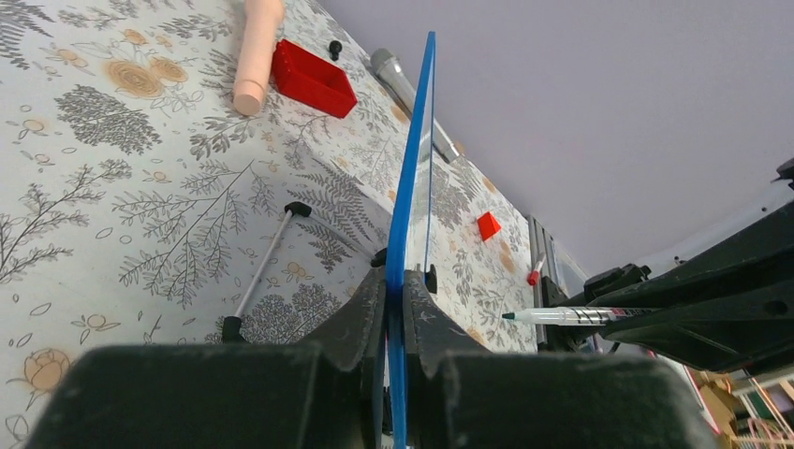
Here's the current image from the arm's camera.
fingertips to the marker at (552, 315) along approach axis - 2.0 cm
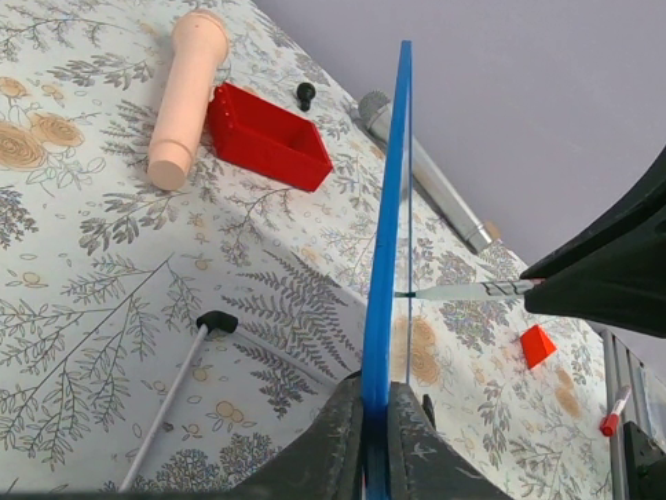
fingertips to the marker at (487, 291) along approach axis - 13.8 cm
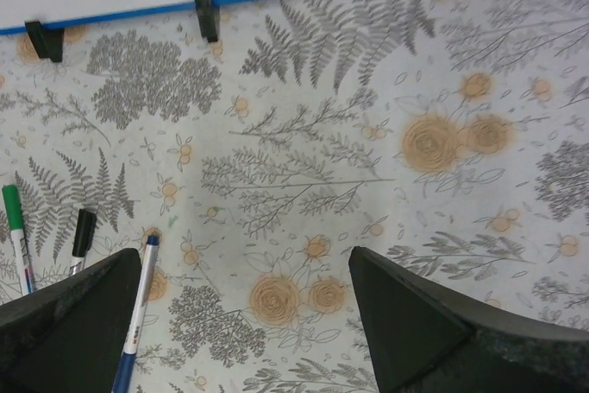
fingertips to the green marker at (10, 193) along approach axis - 14.7 cm
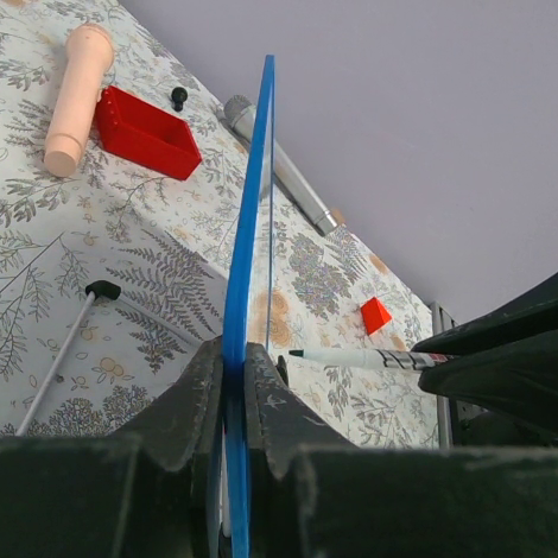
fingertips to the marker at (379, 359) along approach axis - 4.7 cm
